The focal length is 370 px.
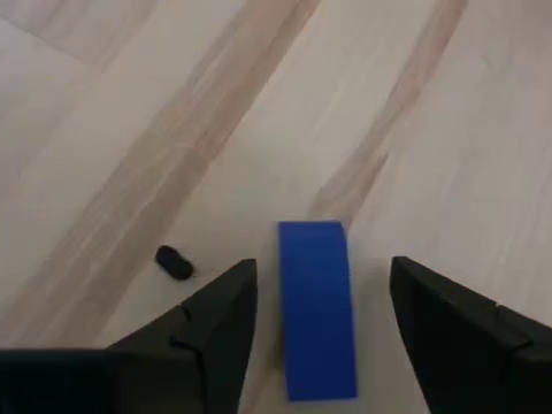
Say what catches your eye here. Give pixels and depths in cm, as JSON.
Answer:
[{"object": "short blue crayon", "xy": [317, 309], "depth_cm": 9.8}]

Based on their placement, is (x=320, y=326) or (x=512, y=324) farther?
(x=320, y=326)

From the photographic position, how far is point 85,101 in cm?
11.8

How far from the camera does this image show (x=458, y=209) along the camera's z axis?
0.385 ft

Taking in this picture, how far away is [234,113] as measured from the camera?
0.120 m

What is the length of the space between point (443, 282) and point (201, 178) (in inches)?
2.88

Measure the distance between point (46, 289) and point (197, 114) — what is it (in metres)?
0.067

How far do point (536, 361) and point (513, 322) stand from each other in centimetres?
1.5

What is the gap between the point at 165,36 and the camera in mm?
125

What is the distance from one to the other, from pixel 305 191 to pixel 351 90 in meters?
0.039

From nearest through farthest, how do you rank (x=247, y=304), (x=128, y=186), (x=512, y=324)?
(x=512, y=324), (x=247, y=304), (x=128, y=186)

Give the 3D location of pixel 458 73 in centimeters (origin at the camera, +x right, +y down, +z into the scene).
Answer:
(6.5, -4.7, 12.9)

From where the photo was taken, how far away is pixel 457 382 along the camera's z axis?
7.1 cm

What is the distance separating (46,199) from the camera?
0.361 feet

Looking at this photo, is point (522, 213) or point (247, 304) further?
point (522, 213)

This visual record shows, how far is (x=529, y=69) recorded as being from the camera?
5.17 inches

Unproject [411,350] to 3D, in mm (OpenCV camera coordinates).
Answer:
(34, 35, 91)

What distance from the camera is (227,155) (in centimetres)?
11.7
